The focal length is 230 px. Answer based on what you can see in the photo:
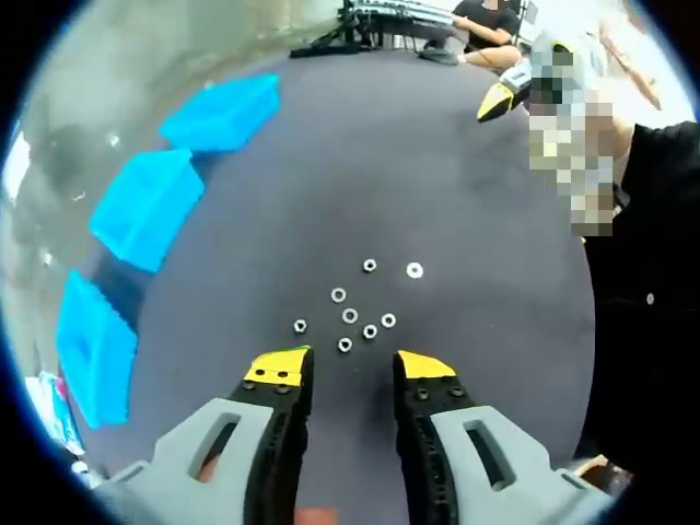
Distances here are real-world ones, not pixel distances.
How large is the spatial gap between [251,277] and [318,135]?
17.2 cm

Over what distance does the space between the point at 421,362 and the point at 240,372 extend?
0.119m

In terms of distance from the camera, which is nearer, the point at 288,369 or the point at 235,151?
the point at 288,369

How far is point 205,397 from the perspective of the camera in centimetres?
11.6

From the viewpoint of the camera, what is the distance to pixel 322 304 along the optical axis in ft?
0.491

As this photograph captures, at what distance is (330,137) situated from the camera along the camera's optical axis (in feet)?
0.760

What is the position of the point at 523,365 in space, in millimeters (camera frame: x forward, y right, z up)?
(122, 119, -82)

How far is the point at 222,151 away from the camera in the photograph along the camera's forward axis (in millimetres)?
236

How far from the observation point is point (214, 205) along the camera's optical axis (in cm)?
19.4

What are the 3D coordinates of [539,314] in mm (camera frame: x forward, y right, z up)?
(138, 144, -49)

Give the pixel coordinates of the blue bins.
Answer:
(144,206)

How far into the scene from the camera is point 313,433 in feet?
0.361

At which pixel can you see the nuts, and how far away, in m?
(352, 317), 0.146 m

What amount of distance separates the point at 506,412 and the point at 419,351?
0.085 m

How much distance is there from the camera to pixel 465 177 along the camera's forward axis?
0.201 m

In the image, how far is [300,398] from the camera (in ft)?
0.222

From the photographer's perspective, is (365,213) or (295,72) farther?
(295,72)

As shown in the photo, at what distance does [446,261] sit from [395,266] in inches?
1.53
